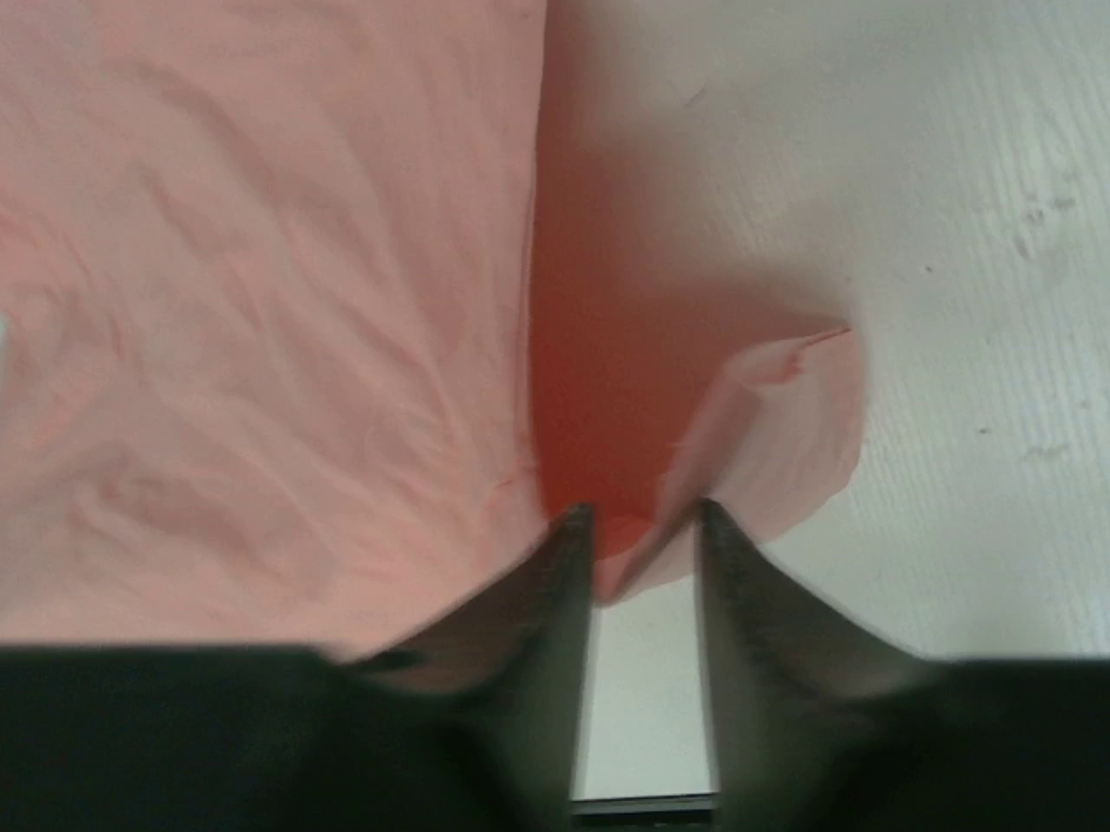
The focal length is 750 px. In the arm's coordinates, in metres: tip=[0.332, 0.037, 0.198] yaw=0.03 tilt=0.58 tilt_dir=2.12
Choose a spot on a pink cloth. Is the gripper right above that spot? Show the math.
Pink cloth: pixel (226, 177)
Where the gripper would land: (779, 290)
Gap right in the picture ≈ -0.251 m
Gap up in the picture ≈ 0.042 m
Picture right, in the arm's axes = (cos(yaw), sin(yaw)) = (cos(0.03), sin(0.03)) = (1.000, 0.030)
Picture up, in the arm's axes = (-sin(yaw), cos(yaw)) = (-0.030, 1.000)
Move = gap right × picture right + gap up × picture up = -0.251 × (1.000, 0.030) + 0.042 × (-0.030, 1.000) = (-0.252, 0.034) m
New position = tip + move = (0.332, 0.037) + (-0.252, 0.034) = (0.080, 0.071) m
Length of the move = √((-0.252)² + 0.034²) = 0.254 m
Lined up (within 0.02 m)? 0.254 ≥ 0.02, so no
